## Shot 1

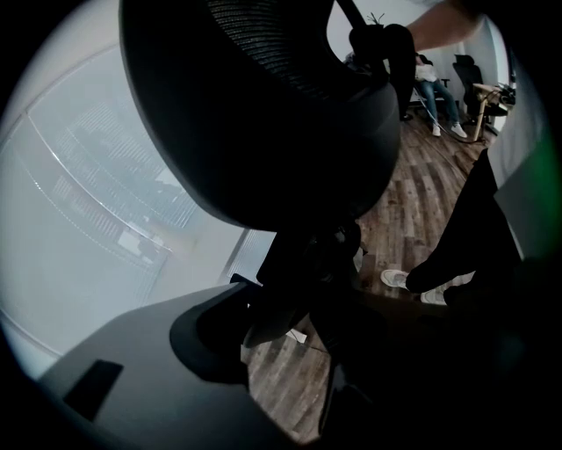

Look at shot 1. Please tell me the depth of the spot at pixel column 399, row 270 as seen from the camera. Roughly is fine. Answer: 75 centimetres.
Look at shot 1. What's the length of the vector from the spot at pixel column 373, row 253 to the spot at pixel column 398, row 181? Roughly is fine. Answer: 85 centimetres.
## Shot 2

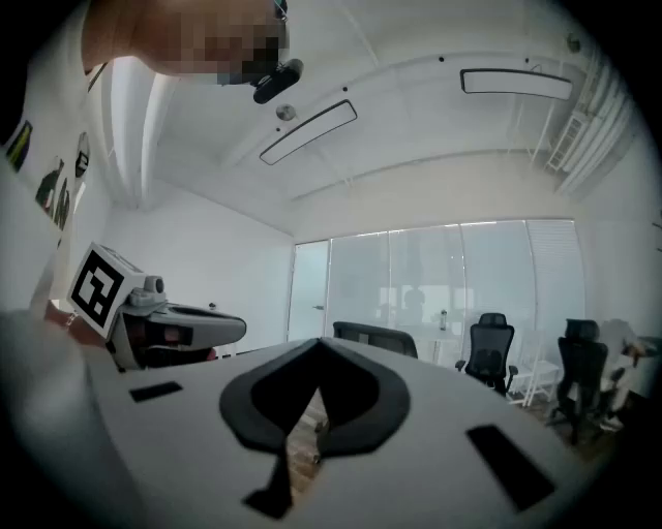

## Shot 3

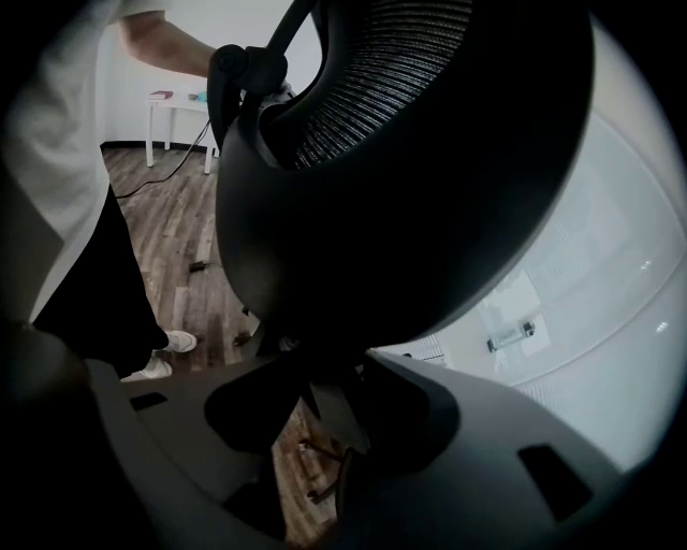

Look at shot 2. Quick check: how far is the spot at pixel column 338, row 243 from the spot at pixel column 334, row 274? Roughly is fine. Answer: 61 centimetres.
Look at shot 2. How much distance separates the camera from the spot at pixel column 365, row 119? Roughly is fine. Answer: 163 centimetres.
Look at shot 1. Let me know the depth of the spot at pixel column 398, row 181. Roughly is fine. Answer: 109 centimetres.
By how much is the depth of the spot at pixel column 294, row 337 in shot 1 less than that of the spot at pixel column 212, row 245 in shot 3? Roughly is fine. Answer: 22 centimetres.
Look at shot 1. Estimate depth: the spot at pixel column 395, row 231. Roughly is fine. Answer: 90 centimetres.
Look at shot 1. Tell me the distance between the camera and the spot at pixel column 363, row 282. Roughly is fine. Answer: 86 centimetres.
